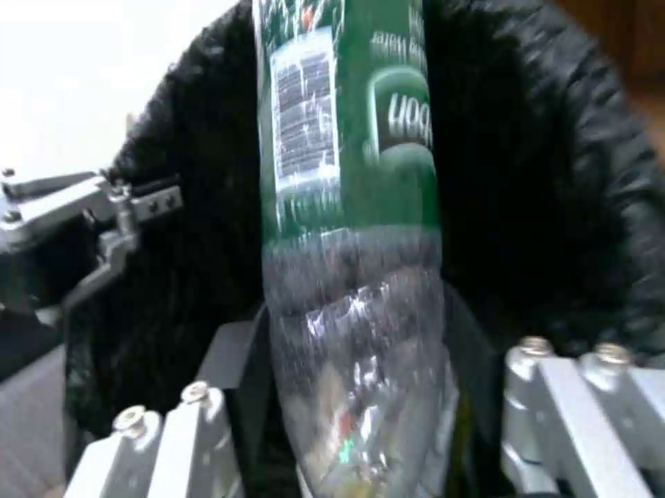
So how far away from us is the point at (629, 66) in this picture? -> Its depth is about 713 millimetres.
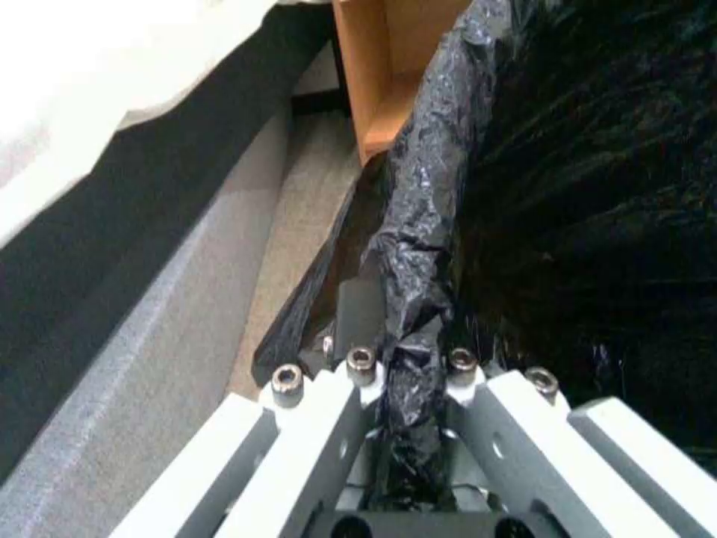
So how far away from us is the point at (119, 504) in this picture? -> Its depth is about 326 millimetres.
